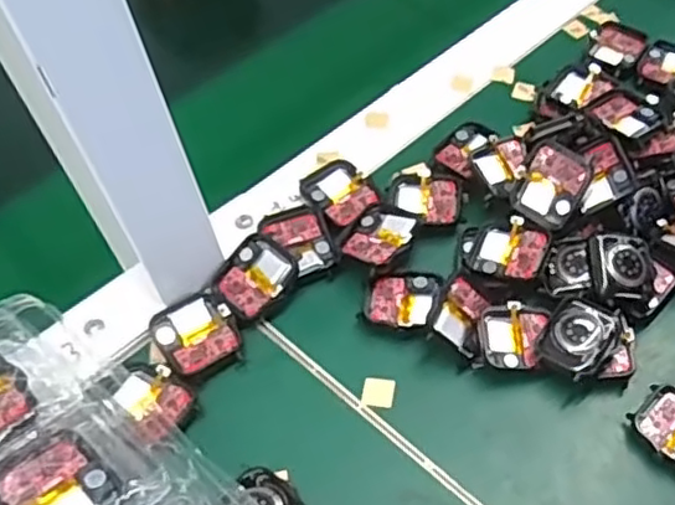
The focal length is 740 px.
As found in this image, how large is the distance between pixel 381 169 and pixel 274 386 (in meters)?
0.152

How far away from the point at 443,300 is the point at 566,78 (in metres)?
0.194

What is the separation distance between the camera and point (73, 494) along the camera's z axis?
0.304m

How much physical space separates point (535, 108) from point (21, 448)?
0.348 metres

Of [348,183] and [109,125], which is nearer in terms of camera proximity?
[109,125]

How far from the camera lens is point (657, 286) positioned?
392mm

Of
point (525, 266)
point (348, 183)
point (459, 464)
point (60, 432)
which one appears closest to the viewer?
point (60, 432)

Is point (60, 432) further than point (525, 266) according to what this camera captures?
No

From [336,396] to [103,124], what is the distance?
160mm

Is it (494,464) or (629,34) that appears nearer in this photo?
(494,464)

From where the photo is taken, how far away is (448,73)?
0.513 metres

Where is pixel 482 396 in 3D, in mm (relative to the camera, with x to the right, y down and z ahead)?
(74, 73, 369)

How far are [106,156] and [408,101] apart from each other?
22.5 cm

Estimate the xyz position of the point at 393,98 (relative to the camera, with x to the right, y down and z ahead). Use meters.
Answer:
(0.039, -0.099, 0.503)

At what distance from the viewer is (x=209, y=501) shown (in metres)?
0.290

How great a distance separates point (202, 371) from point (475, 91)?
26.1cm

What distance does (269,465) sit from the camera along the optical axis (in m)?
0.356

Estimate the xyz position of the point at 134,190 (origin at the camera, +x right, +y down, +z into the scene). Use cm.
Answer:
(-8.5, -2.5, 35.2)

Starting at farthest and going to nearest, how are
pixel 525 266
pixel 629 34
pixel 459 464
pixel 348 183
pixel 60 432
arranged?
1. pixel 629 34
2. pixel 348 183
3. pixel 525 266
4. pixel 459 464
5. pixel 60 432

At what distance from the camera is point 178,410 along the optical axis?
0.371 metres

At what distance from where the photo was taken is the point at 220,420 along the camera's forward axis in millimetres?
374

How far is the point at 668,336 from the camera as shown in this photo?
1.258 feet

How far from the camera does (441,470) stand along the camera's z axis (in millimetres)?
348
